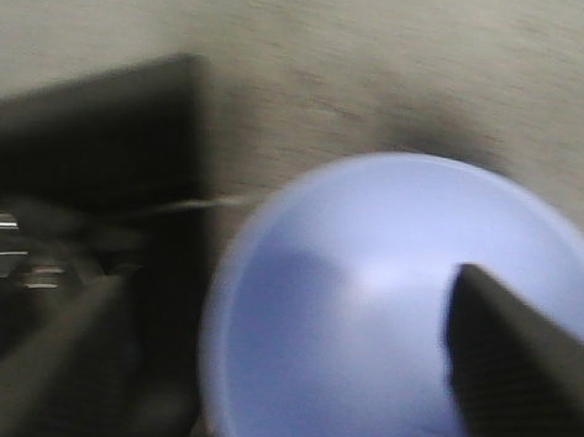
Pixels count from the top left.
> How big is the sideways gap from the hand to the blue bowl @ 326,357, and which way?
right 1.7 centimeters
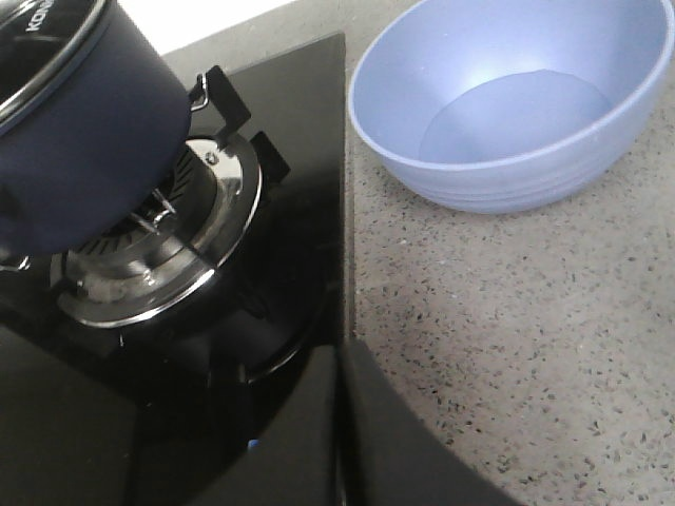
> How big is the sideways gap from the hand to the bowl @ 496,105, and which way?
right 9.7 centimeters
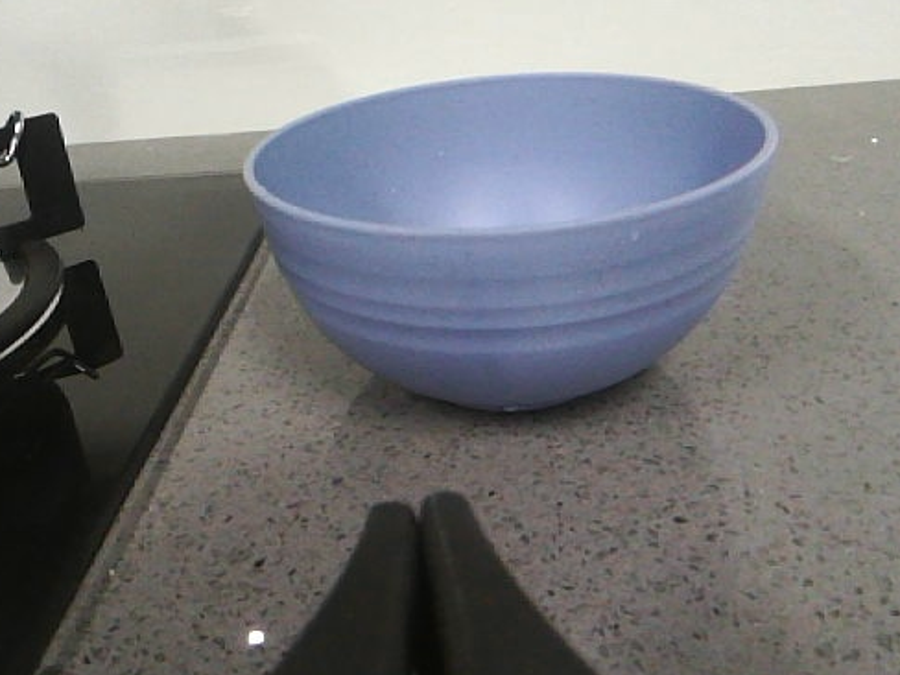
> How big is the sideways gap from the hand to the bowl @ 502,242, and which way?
right 1.8 centimeters
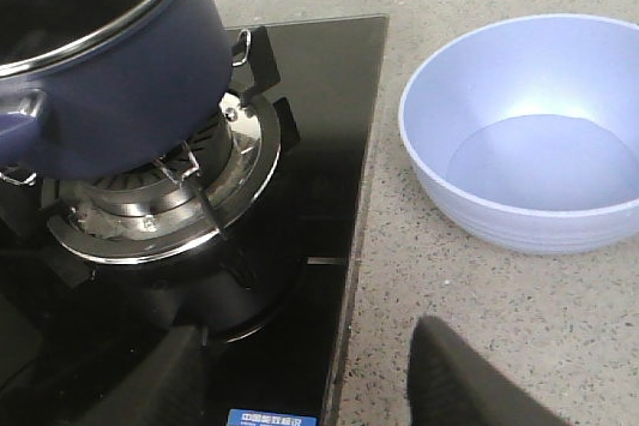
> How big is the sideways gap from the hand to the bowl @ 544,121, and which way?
right 15.2 centimeters
